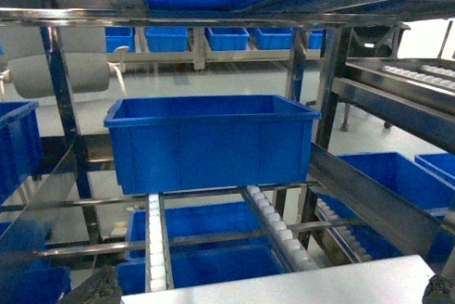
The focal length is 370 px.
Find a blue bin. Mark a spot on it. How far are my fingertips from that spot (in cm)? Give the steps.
Where the fingertips would meet: pixel (271, 280), depth ~ 10.1 cm
Blue bin: pixel (174, 144), depth ~ 77.9 cm
Forward = object depth - fingertip depth = 77.9 - 10.1 = 67.8 cm
Right of the fingertips ~ -14.5 cm
Down from the fingertips ~ -13.3 cm
Straight-line distance = sqrt(forward**2 + right**2 + down**2) = sqrt(67.8**2 + (-14.5)**2 + (-13.3)**2) = 70.6 cm
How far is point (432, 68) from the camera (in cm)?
117.5
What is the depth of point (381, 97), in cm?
83.7
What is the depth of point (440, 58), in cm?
116.1
